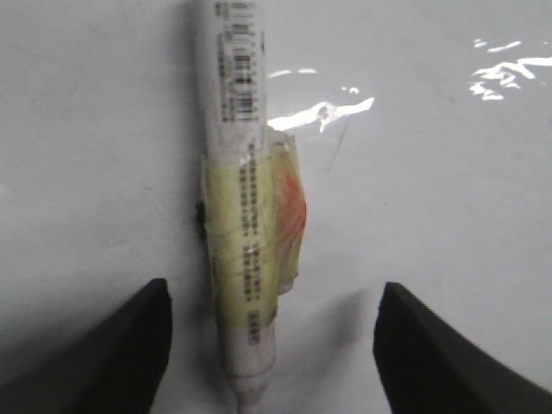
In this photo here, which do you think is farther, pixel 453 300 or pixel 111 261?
pixel 453 300

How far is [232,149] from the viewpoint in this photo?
96mm

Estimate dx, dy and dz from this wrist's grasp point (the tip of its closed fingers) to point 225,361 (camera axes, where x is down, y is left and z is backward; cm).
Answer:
(1.2, 1.3, 0.4)

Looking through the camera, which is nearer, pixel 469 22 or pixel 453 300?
pixel 469 22

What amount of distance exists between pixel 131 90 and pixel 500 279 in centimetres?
13.6

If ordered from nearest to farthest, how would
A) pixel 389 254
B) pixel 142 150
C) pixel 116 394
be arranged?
pixel 116 394, pixel 142 150, pixel 389 254

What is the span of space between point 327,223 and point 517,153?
0.219 feet

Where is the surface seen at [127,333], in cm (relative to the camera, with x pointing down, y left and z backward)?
(2.8, 2.9, -8.4)

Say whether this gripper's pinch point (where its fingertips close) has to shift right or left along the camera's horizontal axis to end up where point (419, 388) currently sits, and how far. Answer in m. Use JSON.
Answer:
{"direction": "right", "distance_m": 0.030}

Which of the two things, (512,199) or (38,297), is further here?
(512,199)

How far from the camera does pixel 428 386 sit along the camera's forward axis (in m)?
0.08

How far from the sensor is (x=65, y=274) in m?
0.12

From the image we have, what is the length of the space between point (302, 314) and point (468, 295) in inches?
2.34

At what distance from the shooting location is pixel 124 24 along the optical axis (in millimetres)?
112

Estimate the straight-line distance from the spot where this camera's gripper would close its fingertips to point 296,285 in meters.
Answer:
0.02

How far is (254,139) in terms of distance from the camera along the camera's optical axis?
0.10 metres

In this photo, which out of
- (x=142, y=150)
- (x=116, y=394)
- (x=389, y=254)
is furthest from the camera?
(x=389, y=254)

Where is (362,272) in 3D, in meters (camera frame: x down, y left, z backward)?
(0.027, -0.028, -0.140)

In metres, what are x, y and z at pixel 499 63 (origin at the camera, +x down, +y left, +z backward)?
(-0.039, -0.069, -0.132)

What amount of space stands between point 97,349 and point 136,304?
18mm

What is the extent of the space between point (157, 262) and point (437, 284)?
0.305 ft

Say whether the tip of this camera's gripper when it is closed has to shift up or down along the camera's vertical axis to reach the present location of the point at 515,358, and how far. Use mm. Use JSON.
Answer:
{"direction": "down", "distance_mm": 30}

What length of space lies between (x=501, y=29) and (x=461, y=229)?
6.3cm

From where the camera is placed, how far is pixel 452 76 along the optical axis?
0.427 ft

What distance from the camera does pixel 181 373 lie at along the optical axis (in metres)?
0.14

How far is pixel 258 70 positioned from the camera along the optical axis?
9.5 centimetres

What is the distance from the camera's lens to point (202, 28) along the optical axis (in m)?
0.09
